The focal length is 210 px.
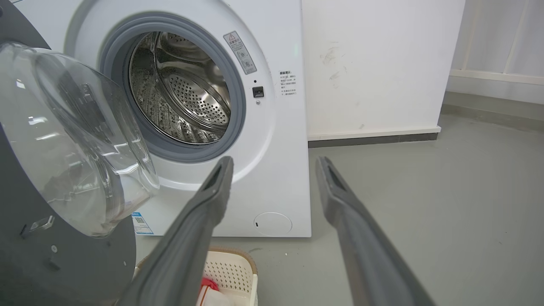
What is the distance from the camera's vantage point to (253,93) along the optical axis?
444mm

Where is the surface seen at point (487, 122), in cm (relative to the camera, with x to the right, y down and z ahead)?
(124.2, -16.6, 114.1)

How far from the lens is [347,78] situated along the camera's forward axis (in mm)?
956

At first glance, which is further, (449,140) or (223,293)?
(449,140)

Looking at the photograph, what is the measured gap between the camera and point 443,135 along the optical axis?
1079 mm

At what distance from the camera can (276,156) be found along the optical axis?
1.632 feet

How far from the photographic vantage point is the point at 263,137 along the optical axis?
1.618ft

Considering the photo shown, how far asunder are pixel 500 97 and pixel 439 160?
2.794ft

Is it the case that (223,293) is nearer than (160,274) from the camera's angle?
No

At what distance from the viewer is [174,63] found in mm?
796

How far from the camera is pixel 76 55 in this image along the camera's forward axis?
446mm

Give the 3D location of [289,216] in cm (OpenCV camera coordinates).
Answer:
(5.7, 18.5, 60.2)

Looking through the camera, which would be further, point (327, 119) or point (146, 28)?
point (327, 119)

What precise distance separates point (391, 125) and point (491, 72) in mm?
817

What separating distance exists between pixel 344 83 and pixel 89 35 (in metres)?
0.906

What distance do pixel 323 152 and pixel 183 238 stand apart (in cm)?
106.7

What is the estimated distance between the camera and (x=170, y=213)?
0.647m

